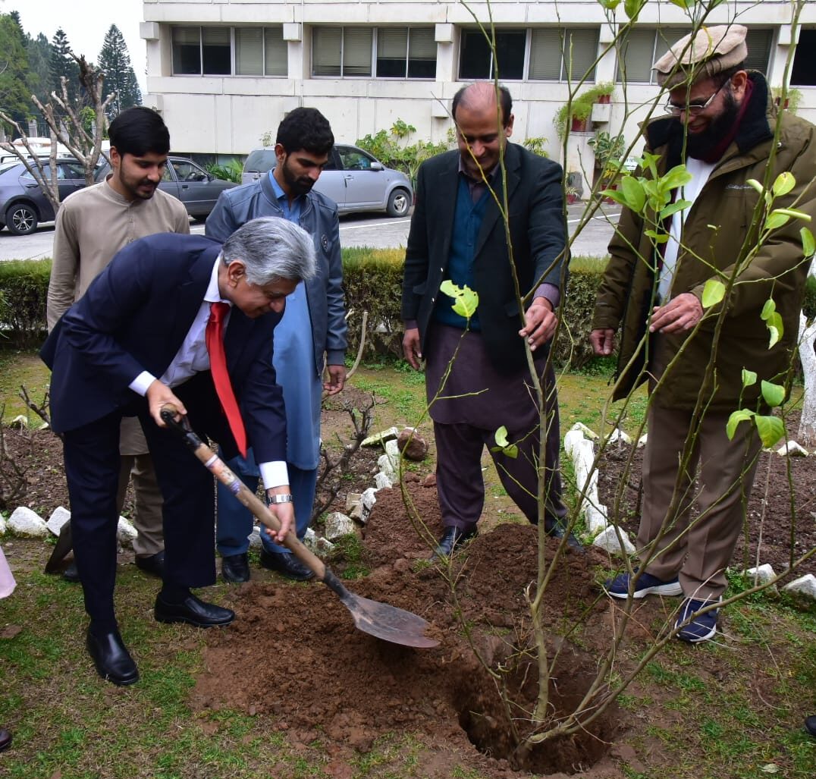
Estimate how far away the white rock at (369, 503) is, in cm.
419.1
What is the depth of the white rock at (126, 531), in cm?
377.1
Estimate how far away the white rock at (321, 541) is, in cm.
375.6
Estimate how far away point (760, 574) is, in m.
3.490
